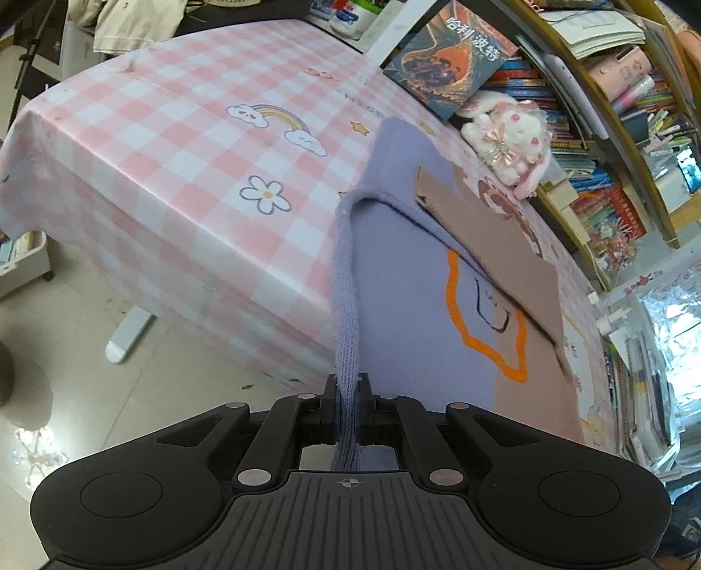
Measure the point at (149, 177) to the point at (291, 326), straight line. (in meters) 0.146
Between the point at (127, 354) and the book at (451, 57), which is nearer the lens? book at (451, 57)
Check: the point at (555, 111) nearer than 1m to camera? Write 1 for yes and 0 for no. 1
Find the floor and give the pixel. (88, 359)
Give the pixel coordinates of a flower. (265, 195)
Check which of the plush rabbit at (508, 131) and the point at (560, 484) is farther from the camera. plush rabbit at (508, 131)
